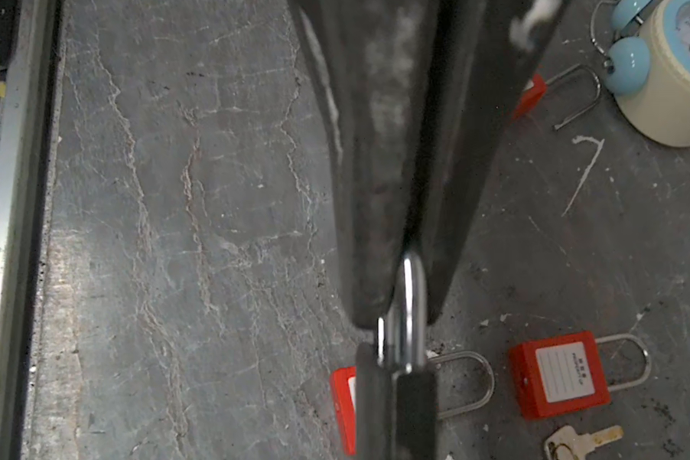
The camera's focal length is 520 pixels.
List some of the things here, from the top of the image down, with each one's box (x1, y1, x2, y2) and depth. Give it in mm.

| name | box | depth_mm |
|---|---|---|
| red padlock | [509, 331, 652, 419] | 280 |
| red padlock | [331, 351, 495, 456] | 250 |

